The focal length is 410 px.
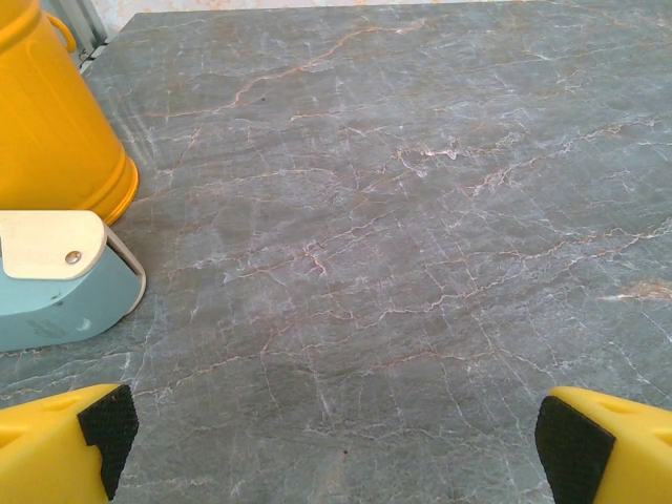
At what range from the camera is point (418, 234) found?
213mm

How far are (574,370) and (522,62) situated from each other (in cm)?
24.1

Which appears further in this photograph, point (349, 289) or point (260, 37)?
point (260, 37)

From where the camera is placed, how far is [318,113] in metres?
0.28

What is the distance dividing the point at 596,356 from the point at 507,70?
222 mm

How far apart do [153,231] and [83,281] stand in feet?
0.22

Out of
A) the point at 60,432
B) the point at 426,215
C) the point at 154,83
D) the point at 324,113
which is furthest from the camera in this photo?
the point at 154,83

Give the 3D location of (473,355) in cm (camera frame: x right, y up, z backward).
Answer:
(5.9, -4.3, -17.1)

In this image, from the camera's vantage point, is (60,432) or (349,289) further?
(349,289)

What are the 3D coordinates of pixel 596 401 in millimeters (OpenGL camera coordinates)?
(53, -29, -81)

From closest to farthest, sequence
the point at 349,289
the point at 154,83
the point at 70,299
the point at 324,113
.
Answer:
the point at 70,299
the point at 349,289
the point at 324,113
the point at 154,83

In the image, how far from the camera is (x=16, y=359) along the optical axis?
0.609ft

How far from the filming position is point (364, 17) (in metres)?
0.37

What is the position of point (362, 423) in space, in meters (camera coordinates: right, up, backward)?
(0.012, -0.066, -0.158)

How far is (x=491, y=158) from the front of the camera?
0.802ft

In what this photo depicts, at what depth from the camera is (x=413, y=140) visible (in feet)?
0.85

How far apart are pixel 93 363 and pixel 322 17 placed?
346 millimetres

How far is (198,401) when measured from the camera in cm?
16.8

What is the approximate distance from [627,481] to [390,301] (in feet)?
0.41

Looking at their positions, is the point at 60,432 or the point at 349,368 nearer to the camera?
the point at 60,432

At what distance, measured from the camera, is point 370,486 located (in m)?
0.14

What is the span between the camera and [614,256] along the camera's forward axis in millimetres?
196

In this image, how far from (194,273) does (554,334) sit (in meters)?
0.17
